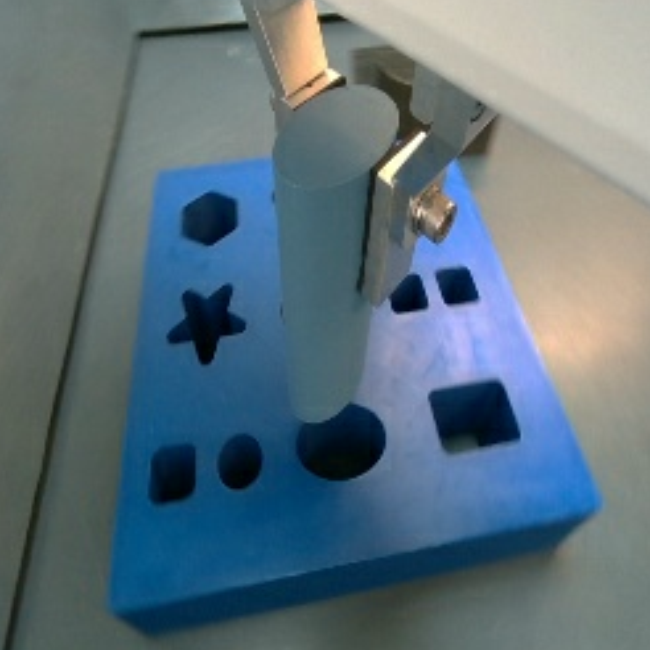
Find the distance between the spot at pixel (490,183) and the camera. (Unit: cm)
38.2 cm

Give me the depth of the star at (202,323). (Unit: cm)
26.9 cm

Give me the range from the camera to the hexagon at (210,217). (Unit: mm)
313 mm

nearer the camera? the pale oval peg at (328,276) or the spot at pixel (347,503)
the pale oval peg at (328,276)

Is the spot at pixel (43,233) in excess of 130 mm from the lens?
yes

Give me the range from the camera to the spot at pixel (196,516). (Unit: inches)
7.6 in

